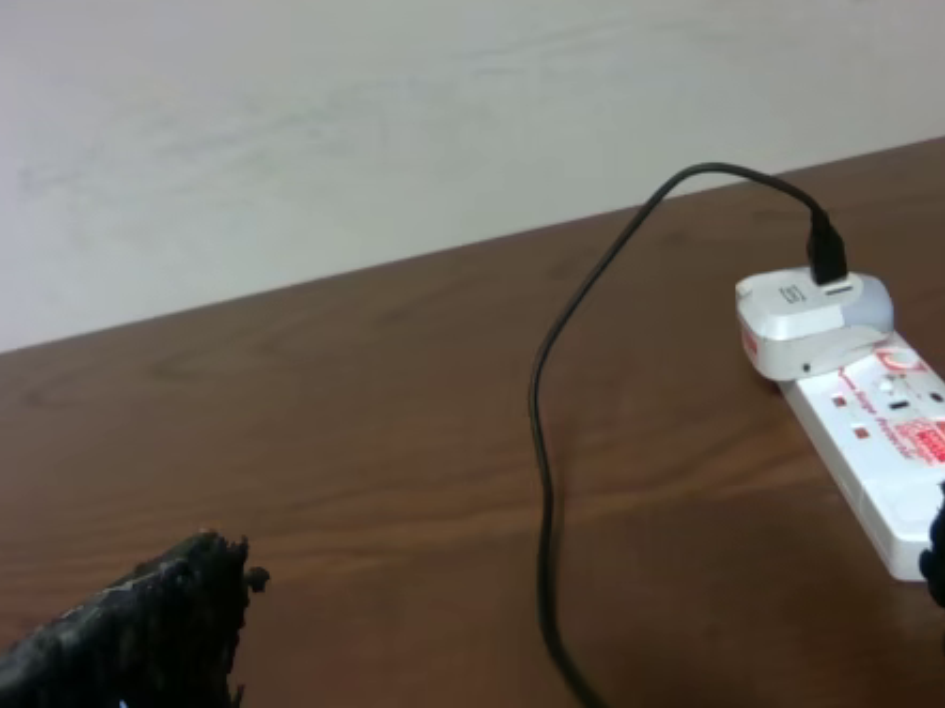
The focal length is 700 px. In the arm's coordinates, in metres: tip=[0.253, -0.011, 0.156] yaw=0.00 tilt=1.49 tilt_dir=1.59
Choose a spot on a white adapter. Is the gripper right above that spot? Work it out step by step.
White adapter: at (813, 326)
Spot straight below the gripper: below the picture
Error right in the picture ≈ 0.099 m
Error up in the picture ≈ 0.219 m
Picture right, in the arm's axes = (cos(yaw), sin(yaw)) = (cos(0.00), sin(0.00)) = (1.000, 0.000)
Picture up, in the arm's axes = (-sin(yaw), cos(yaw)) = (0.000, 1.000)
Move = error right × picture right + error up × picture up = 0.099 × (1.000, 0.000) + 0.219 × (0.000, 1.000) = (0.099, 0.219) m
Target = tip + move = (0.253, -0.011) + (0.099, 0.219) = (0.352, 0.208) m
Distance to move = √(0.099² + 0.219²) = 0.240 m
Lined up (within 0.02 m)? 0.240 ≥ 0.02, so no
